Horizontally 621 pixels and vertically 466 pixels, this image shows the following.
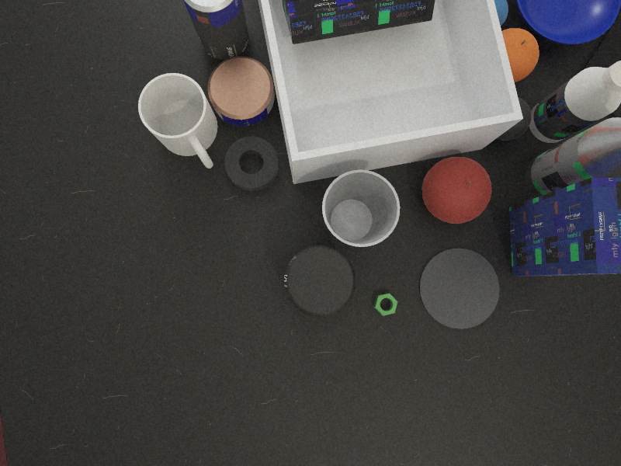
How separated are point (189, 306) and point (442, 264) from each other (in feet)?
1.10

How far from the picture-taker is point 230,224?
24.58 inches

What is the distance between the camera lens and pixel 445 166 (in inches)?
22.51

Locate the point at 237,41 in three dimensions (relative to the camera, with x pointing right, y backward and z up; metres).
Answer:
(-0.095, -0.611, 0.247)

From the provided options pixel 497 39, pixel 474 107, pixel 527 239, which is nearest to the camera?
pixel 497 39

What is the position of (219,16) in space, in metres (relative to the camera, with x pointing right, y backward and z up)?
(-0.105, -0.543, 0.248)

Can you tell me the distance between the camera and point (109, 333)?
1.989 ft

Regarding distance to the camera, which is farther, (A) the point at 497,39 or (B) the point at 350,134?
(B) the point at 350,134

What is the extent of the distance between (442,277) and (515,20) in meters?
0.38

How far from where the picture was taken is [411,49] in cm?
65.3

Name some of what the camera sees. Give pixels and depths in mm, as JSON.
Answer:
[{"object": "cup", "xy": [361, 208], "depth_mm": 627}, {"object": "box", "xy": [569, 231], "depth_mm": 493}, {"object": "mug", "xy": [178, 114], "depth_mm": 634}, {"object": "coaster", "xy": [459, 288], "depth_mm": 618}]

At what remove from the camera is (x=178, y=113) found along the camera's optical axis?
2.082ft

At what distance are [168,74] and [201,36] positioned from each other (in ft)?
0.25

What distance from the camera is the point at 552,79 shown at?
0.66 metres

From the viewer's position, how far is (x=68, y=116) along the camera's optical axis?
2.083 feet

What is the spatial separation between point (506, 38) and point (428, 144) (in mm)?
182

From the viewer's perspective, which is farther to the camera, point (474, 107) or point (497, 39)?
point (474, 107)

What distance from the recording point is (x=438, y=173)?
22.55 inches
